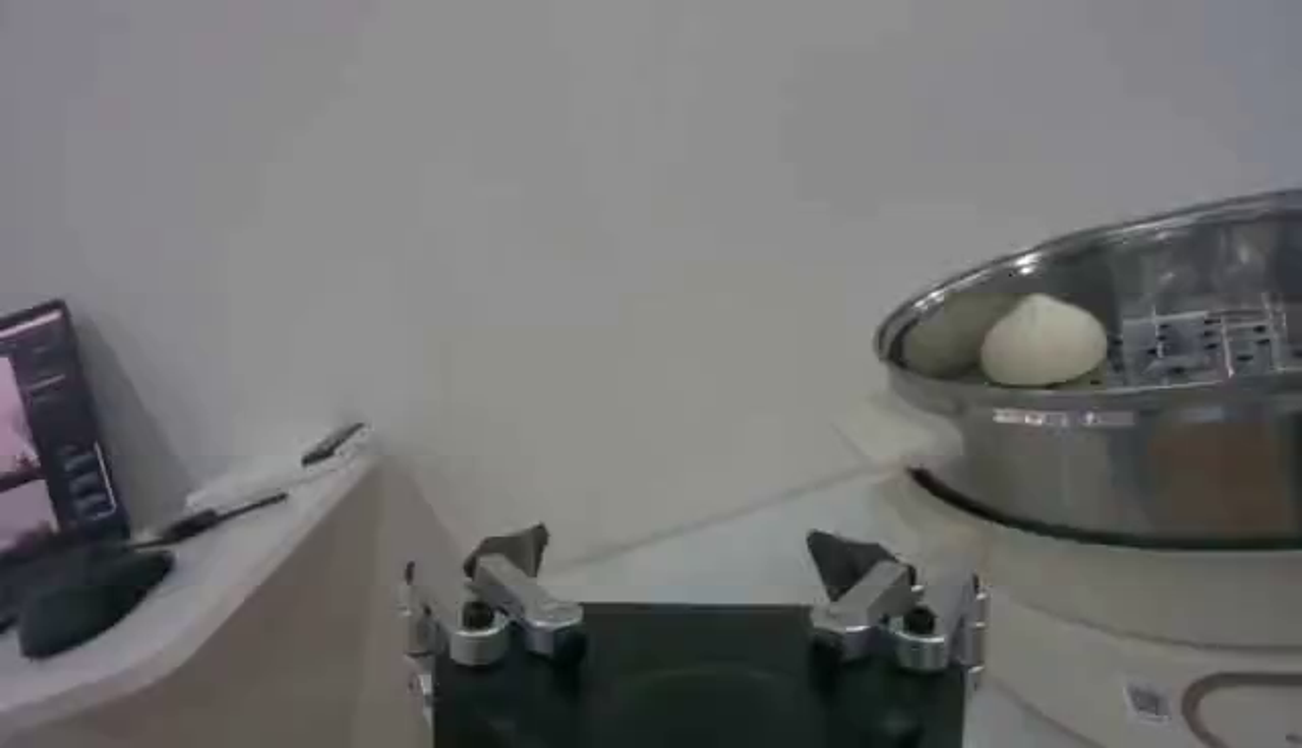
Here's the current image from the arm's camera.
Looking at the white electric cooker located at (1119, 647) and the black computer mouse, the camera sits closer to the white electric cooker.
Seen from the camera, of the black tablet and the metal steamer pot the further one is the black tablet.
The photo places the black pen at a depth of 24.0 in.
